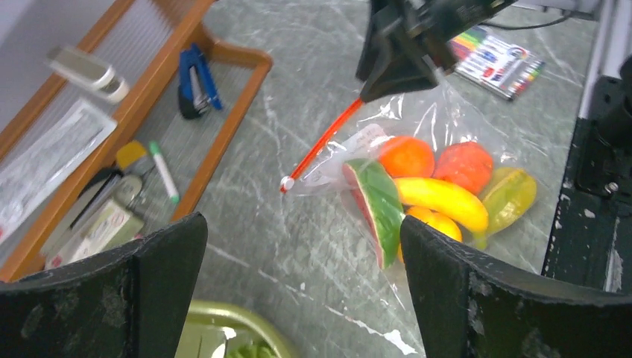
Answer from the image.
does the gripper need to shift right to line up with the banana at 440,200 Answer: Yes.
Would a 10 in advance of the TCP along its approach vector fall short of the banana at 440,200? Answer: No.
